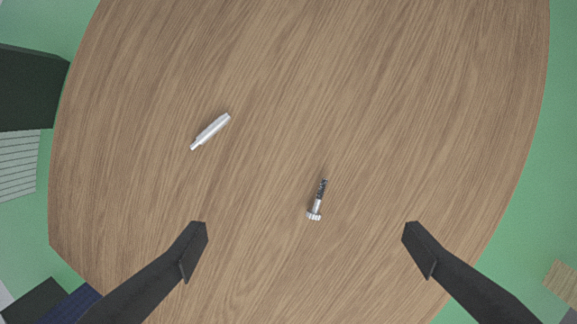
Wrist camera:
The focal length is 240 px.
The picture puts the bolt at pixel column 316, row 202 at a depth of 200mm.
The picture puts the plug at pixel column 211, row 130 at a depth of 197mm.
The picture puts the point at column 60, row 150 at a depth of 219mm.
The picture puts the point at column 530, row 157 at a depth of 936mm.
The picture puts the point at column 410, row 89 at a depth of 192mm.
